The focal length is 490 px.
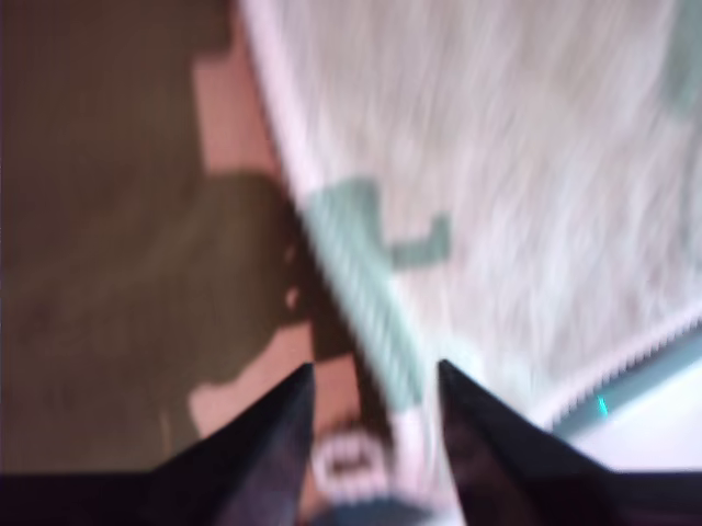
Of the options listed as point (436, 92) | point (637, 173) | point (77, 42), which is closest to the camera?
point (77, 42)

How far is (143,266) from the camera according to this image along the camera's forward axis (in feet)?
0.506

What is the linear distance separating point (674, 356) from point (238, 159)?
25.3 cm

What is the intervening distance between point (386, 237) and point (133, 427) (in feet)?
0.354

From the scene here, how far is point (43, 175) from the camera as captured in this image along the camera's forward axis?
0.140 meters

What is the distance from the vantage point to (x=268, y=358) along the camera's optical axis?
0.176m

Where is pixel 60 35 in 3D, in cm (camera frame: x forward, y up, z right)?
(13.6, 6.4, -8.1)

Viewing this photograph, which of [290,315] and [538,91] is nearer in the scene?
[290,315]

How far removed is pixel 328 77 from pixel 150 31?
5.5cm

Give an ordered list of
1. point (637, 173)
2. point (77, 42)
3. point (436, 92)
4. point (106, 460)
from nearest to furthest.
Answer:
point (77, 42), point (106, 460), point (436, 92), point (637, 173)

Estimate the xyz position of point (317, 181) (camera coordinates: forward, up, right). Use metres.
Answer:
(0.172, 0.030, -0.014)

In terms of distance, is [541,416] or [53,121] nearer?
[53,121]

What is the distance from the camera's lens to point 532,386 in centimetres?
22.9

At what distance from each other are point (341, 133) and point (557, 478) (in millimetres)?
131

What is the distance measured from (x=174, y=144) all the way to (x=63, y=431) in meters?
0.095

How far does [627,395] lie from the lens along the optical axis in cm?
26.2

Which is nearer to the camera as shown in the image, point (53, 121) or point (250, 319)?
point (53, 121)

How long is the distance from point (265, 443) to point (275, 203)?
0.094 m

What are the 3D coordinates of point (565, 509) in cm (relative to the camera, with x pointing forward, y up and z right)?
(6.4, -3.1, 2.7)

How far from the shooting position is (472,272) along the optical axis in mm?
205

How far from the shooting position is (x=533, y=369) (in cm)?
22.8

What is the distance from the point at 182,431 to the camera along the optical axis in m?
0.168

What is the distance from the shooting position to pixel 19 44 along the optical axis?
132 millimetres
